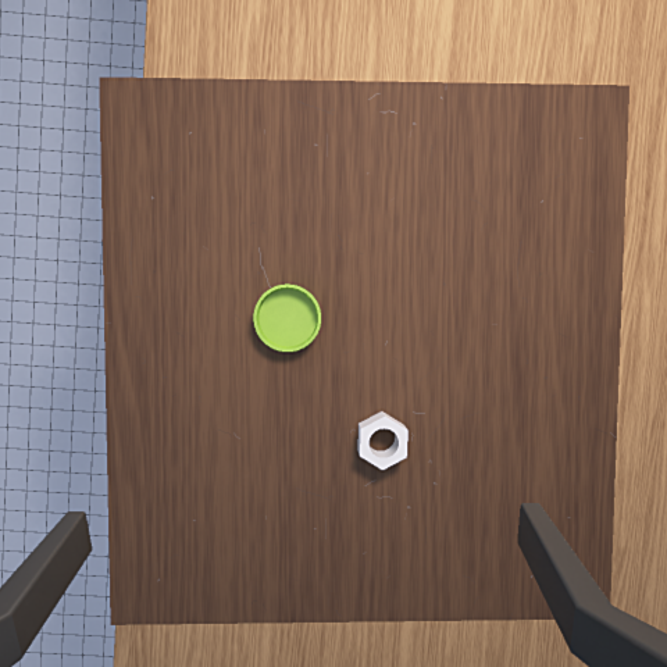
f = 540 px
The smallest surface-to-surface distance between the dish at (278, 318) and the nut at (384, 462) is 8 centimetres.
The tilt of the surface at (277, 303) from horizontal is 0°.
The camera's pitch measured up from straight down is 4°.
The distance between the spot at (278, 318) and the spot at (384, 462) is 15 centimetres.
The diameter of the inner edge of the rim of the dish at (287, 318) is 5 centimetres.
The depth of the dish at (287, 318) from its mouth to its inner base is 1 centimetre.
